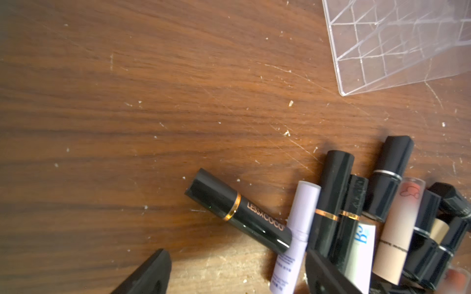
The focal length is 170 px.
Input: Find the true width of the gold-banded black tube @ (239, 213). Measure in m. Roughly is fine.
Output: 0.02m
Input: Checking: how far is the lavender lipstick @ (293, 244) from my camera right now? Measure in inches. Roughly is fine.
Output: 5in
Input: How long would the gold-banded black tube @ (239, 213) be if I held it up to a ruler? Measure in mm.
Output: 81mm
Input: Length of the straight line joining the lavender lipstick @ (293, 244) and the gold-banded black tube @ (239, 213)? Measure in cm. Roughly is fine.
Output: 5cm
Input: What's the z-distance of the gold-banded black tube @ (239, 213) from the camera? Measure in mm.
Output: 109mm
